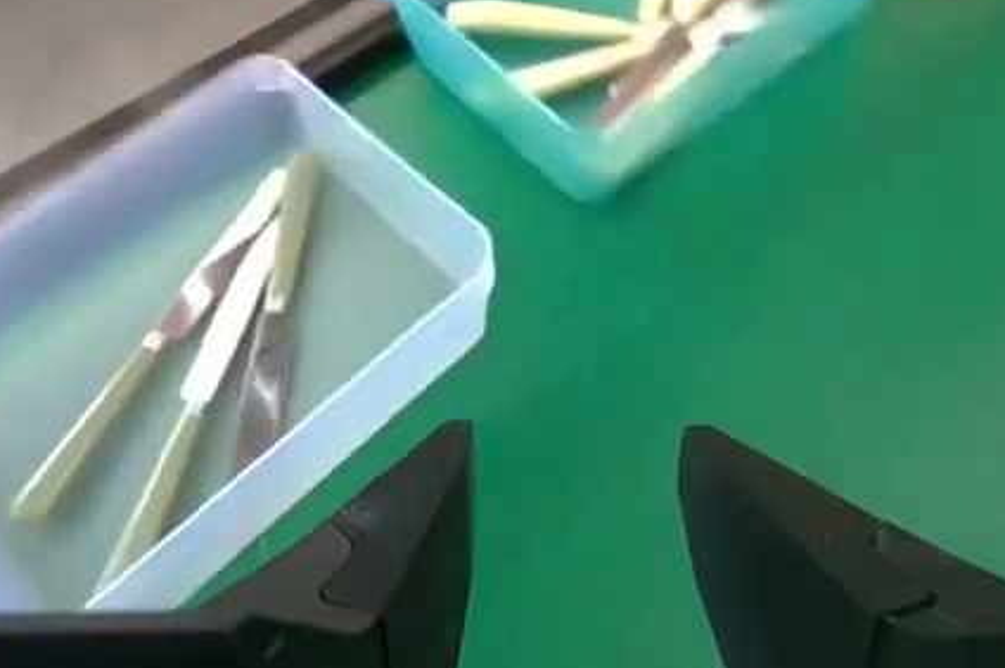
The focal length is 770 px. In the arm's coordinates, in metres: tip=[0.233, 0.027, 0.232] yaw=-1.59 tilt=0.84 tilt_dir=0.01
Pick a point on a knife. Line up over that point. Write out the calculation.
Knife: pixel (205, 283)
Spot straight below the gripper: (553, 641)
Offset right in the picture ≈ -0.181 m
Offset up in the picture ≈ 0.178 m
Picture right, in the arm's axes = (cos(yaw), sin(yaw)) = (cos(-1.59), sin(-1.59)) = (-0.019, -1.000)
Picture up, in the arm's axes = (-sin(yaw), cos(yaw)) = (1.000, -0.019)
Move = offset right · picture right + offset up · picture up = -0.181 · (-0.019, -1.000) + 0.178 · (1.000, -0.019) = (0.181, 0.178) m
Target = tip + move = (0.233, 0.027) + (0.181, 0.178) = (0.414, 0.205) m
Length of the move = √(0.181² + 0.178²) = 0.254 m
Lined up to begin with (within 0.02 m)? 0.254 ≥ 0.02, so no
